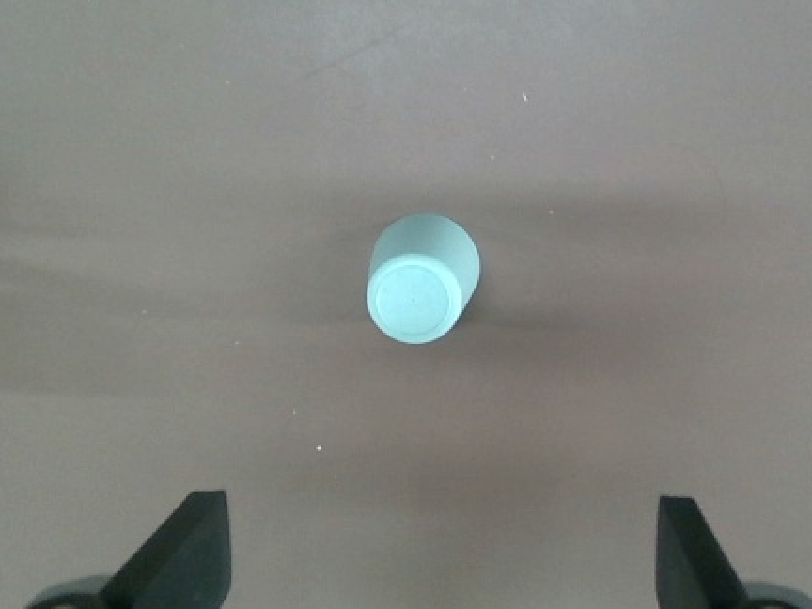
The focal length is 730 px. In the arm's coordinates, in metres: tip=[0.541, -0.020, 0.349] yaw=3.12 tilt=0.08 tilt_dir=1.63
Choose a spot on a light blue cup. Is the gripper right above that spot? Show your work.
Light blue cup: pixel (425, 265)
Where the gripper would land: (474, 234)
Gap right in the picture: about -0.028 m
Gap up in the picture: about -0.004 m
Picture right, in the arm's axes = (cos(yaw), sin(yaw)) = (cos(3.12), sin(3.12)) = (-1.000, 0.022)
Picture up, in the arm's axes = (-sin(yaw), cos(yaw)) = (-0.022, -1.000)
Move = gap right * picture right + gap up * picture up = -0.028 * (-1.000, 0.022) + (-0.004) * (-0.022, -1.000) = (0.028, 0.003) m
New position = tip + move = (0.541, -0.020) + (0.028, 0.003) = (0.569, -0.017) m
Distance to move = sqrt(0.028^2 + 0.003^2) = 0.028 m
Lined up (within 0.02 m)? 0.028 >= 0.02, so no
